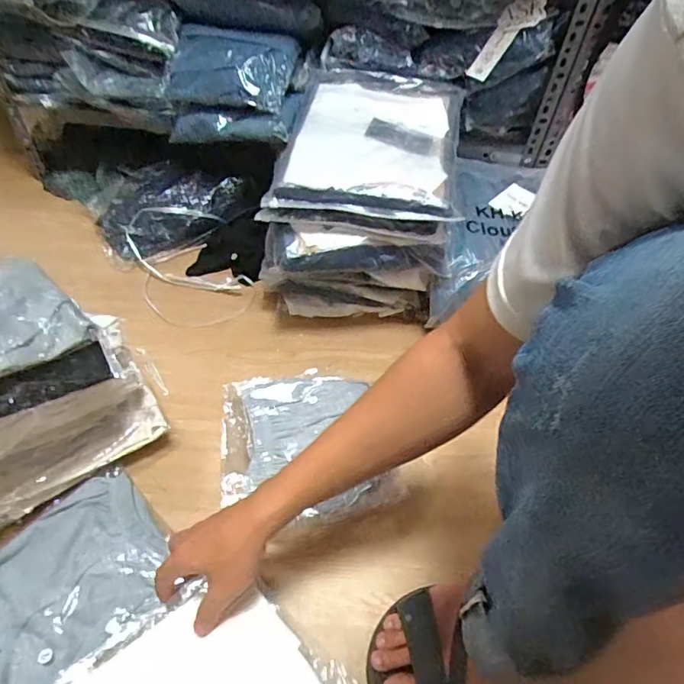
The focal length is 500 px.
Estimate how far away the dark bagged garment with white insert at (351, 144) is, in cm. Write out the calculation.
Edge pixels: (261, 200), (455, 200)
Real size ≈ 29.3 cm
Size in the image = 455 − 261 = 194 px
Depth = focal length × real size / size in the image = 500 × 29.3 / 194 = 75.5 cm
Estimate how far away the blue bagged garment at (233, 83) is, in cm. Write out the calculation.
Edge pixels: (166, 97), (301, 97)
Real size ≈ 22.4 cm
Size in the image = 301 − 166 = 135 px
Depth = focal length × real size / size in the image = 500 × 22.4 / 135 = 83.0 cm
